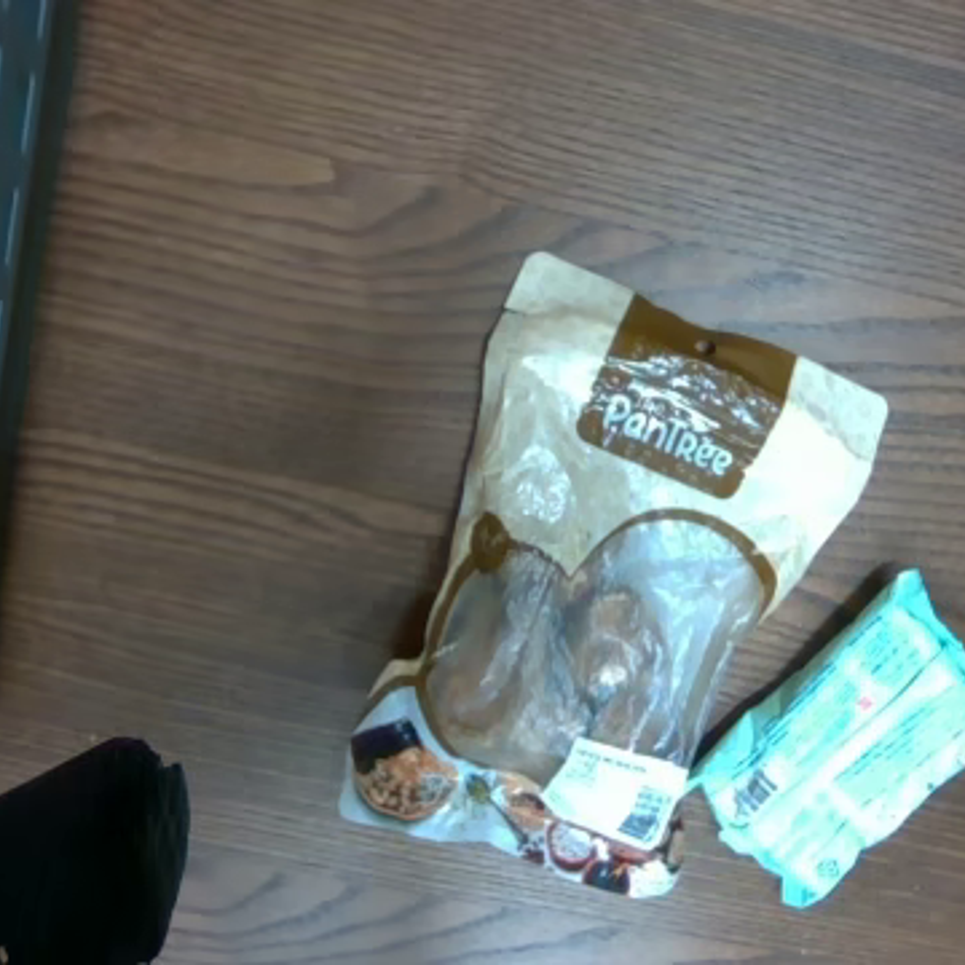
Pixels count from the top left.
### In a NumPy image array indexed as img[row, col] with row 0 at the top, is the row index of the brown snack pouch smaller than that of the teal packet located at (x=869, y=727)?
Yes.

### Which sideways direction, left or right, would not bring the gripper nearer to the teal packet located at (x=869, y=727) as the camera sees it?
Left.

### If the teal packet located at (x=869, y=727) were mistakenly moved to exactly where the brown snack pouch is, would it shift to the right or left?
Left.

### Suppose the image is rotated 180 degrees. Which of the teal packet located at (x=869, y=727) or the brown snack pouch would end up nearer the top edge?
The teal packet.

